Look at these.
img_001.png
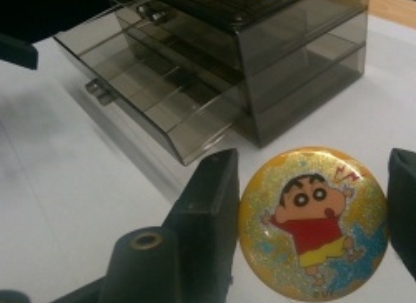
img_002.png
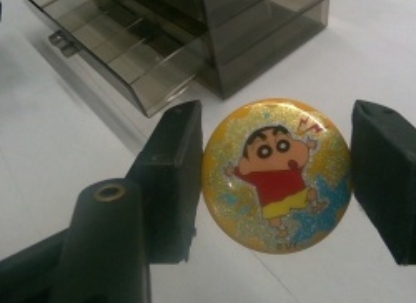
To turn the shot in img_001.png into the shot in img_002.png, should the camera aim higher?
No
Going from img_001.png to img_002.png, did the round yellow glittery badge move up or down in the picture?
Up
